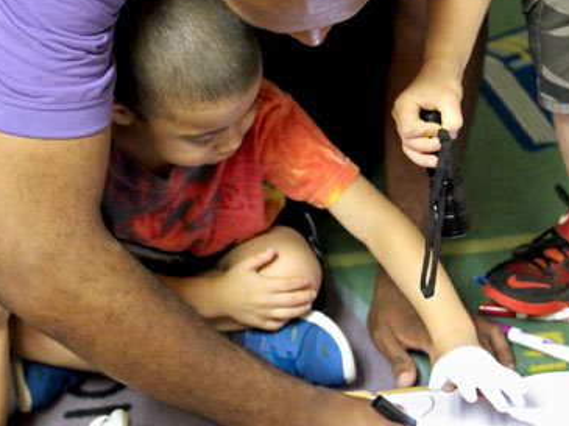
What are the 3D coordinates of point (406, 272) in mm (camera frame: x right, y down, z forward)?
(131, 64, 1199)

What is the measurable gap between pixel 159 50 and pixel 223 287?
0.35 m

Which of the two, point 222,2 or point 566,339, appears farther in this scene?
point 566,339

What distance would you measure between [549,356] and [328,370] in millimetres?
255

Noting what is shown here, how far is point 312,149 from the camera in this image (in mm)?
1213

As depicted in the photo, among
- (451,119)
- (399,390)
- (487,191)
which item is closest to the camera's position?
(451,119)

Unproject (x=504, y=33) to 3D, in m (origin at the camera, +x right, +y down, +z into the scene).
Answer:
(0.33, -0.27, 1.64)

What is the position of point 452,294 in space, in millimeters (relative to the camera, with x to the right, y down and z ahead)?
(182, 88, 1197)

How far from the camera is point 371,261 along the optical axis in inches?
55.0

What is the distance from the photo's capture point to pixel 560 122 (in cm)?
126

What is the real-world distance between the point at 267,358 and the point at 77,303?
321mm

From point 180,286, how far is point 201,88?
335mm

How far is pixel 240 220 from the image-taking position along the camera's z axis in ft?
4.24

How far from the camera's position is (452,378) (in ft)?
3.76

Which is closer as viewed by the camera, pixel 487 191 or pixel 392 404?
pixel 392 404

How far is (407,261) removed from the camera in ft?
3.92

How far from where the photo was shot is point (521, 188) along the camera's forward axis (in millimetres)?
1450

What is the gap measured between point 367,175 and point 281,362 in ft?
1.01

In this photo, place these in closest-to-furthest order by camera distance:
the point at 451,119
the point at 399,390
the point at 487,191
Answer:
the point at 451,119, the point at 399,390, the point at 487,191

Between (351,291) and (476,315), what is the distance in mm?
161

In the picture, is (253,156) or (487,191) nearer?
(253,156)

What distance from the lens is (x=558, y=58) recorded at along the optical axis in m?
1.19

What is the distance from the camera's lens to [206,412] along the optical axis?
1.11 m
